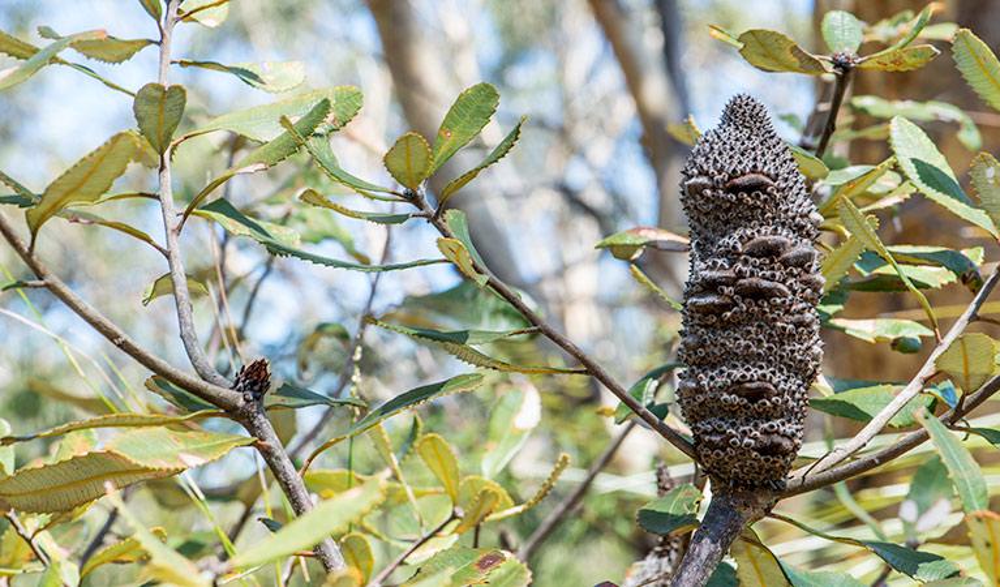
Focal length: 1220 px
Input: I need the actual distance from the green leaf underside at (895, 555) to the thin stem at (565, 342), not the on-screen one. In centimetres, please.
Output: Around 14.1 cm, point to point.
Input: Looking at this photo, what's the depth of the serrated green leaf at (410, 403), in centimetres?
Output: 43.6 cm.
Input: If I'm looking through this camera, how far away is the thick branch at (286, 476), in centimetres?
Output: Roughly 41.4 cm.
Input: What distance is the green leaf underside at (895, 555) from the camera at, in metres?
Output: Approximately 0.439 m.
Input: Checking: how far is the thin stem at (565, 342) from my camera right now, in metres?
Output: I'd estimate 0.443 m.
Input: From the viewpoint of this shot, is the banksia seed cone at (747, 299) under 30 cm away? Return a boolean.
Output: False
